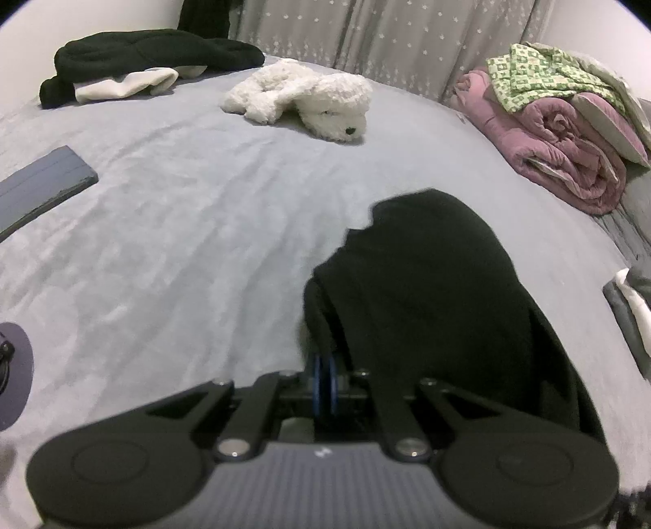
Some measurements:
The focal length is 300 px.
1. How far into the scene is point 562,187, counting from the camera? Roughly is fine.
approximately 71 cm
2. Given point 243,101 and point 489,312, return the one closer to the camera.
point 489,312
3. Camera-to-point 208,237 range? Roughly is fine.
approximately 24 cm
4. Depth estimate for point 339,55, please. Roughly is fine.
approximately 179 cm
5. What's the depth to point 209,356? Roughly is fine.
approximately 18 cm
